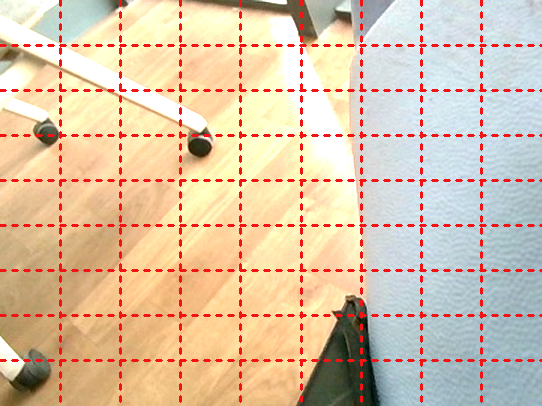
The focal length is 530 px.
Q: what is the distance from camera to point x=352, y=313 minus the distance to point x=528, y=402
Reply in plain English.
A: My estimate is 2.1 cm.
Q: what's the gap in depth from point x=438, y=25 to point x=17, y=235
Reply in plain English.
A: 100.7 cm behind.
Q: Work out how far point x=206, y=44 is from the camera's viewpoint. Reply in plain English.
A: It's roughly 138.1 cm from the lens.
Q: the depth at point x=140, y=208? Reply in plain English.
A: Looks like 100.9 cm.
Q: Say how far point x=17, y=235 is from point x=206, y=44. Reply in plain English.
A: approx 64.7 cm
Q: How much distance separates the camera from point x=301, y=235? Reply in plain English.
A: 81.8 cm.
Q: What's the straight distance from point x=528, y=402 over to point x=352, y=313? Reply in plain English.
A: I'd say 2.8 cm.
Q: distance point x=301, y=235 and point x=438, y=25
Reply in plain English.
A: 74.5 cm
